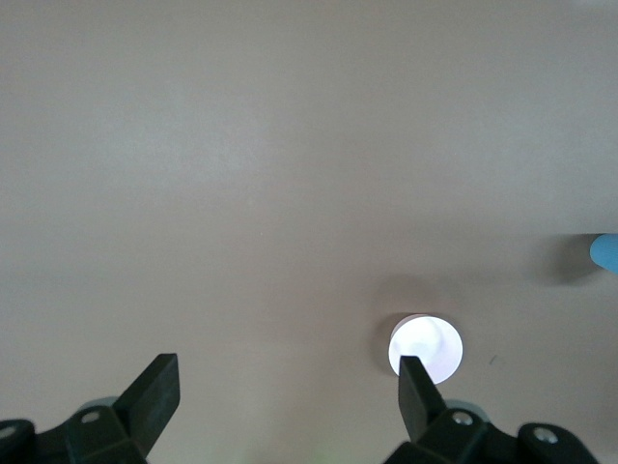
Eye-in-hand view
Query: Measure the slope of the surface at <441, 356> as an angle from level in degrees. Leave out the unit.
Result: 22
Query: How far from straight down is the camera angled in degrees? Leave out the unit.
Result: 8
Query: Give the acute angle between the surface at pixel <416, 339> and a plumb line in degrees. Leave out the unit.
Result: 84
